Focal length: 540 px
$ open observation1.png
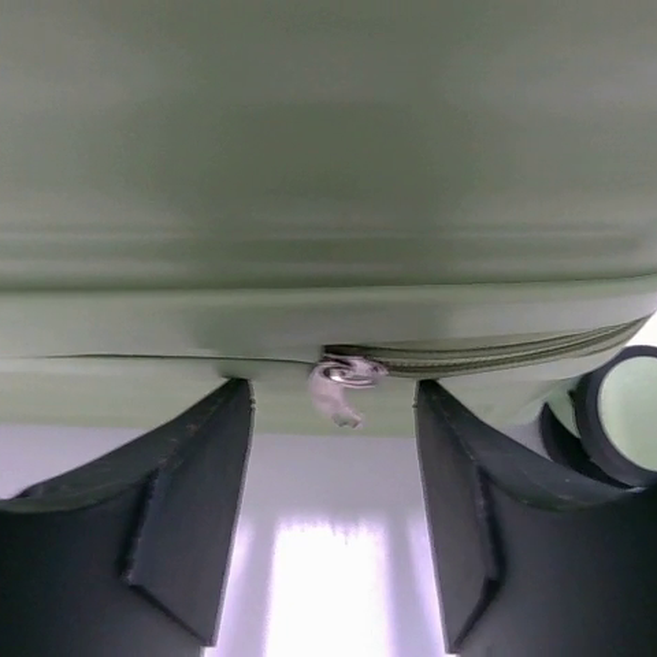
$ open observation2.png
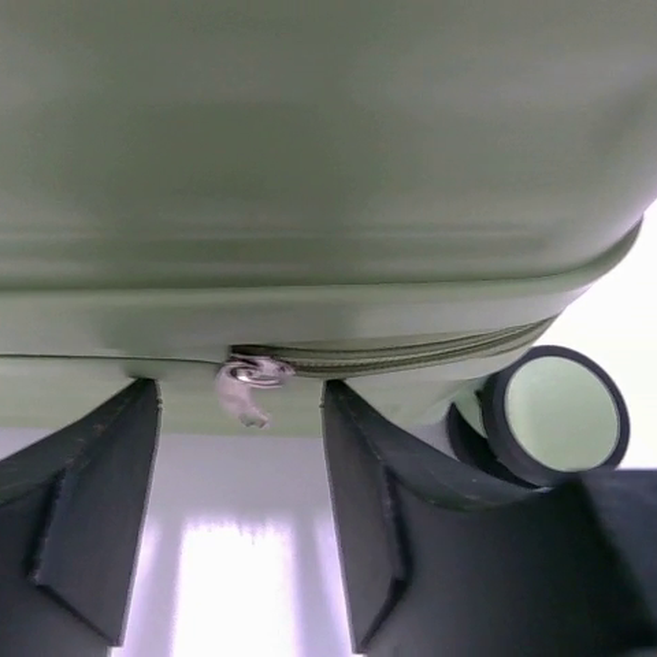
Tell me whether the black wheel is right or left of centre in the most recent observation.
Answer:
right
